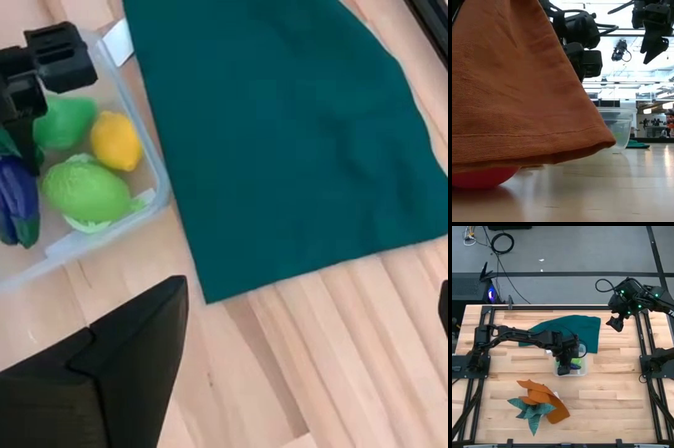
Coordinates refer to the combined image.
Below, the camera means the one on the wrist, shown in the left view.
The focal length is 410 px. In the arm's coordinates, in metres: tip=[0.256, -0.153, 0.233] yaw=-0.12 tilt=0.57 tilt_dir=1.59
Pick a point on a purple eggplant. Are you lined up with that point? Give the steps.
Purple eggplant: pixel (9, 200)
Where the gripper would land: (310, 307)
Error right in the picture ≈ -0.223 m
Error up in the picture ≈ 0.076 m
Picture right, in the arm's axes = (cos(yaw), sin(yaw)) = (cos(-0.12), sin(-0.12)) = (0.993, -0.120)
Picture up, in the arm's axes = (-sin(yaw), cos(yaw)) = (0.120, 0.993)
Move = error right × picture right + error up × picture up = -0.223 × (0.993, -0.120) + 0.076 × (0.120, 0.993) = (-0.212, 0.102) m
Target = tip + move = (0.256, -0.153) + (-0.212, 0.102) = (0.044, -0.051) m
Length of the move = √((-0.212)² + 0.102²) = 0.235 m
Lined up (within 0.02 m)? 0.235 ≥ 0.02, so no
